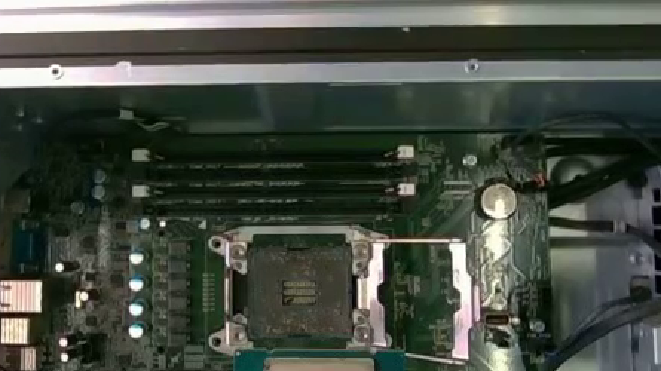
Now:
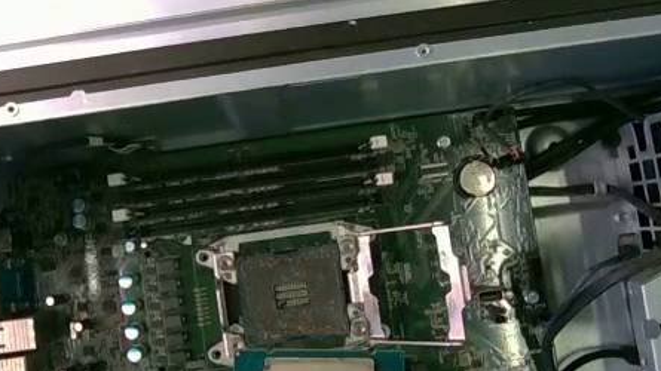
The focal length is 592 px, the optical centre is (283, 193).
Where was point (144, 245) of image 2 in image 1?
[162, 224]
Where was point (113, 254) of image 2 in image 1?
[127, 229]
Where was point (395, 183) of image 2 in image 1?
[417, 195]
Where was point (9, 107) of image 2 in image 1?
[54, 69]
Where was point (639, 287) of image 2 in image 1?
[651, 329]
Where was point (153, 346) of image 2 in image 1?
[155, 325]
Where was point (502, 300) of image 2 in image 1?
[507, 325]
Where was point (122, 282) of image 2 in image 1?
[133, 258]
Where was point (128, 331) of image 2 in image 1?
[132, 307]
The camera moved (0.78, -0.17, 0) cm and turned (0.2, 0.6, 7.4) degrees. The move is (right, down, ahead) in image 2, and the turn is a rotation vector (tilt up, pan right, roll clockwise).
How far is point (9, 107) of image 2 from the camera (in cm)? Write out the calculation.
Match in image 1: (54, 69)
Lens distortion: small
Without the rotation = (54, 69) rotated by (-0.2, -0.6, -7.4) degrees = (33, 102)
Parallax in x = 33 − 9 = 24 px
Pixels from centre = 33 − 283 = -250 px
Depth = (focal length × move right − pixels from centre × move ahead) / parallax = (592 × 0.78 − (-250) × 0) / 24 = (461.76 − 0) / 24 = 461.76 / 24 = 19.2 cm
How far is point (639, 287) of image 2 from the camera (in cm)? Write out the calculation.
Match in image 1: (651, 329)
Lens distortion: small
Without the rotation = (651, 329) rotated by (-0.2, -0.6, -7.4) degrees = (657, 282)
Parallax in x = 657 − 639 = 18 px
Pixels from centre = 657 − 283 = 374 px
Depth = (focal length × move right − pixels from centre × move ahead) / parallax = (592 × 0.78 − 374 × 0) / 18 = (461.76 − 0) / 18 = 461.76 / 18 = 25.7 cm
